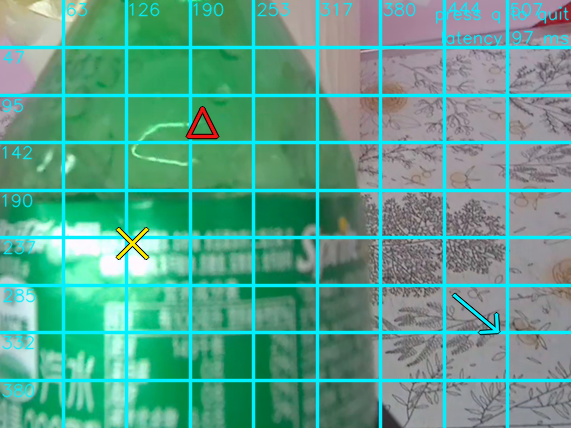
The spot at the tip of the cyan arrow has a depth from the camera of 388 millimeters.
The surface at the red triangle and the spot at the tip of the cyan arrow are 356 millimeters apart.
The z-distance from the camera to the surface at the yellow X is 62 millimeters.
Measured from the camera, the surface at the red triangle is 68 millimeters away.
